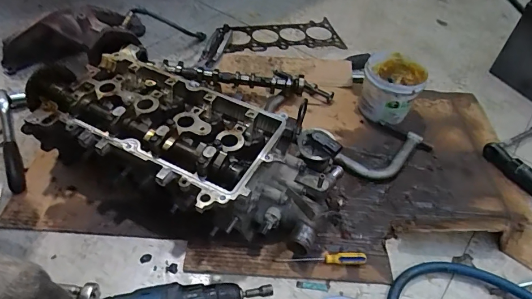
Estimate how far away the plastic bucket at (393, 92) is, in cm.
79.3
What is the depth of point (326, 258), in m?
0.54
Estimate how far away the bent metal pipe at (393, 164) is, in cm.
70.5
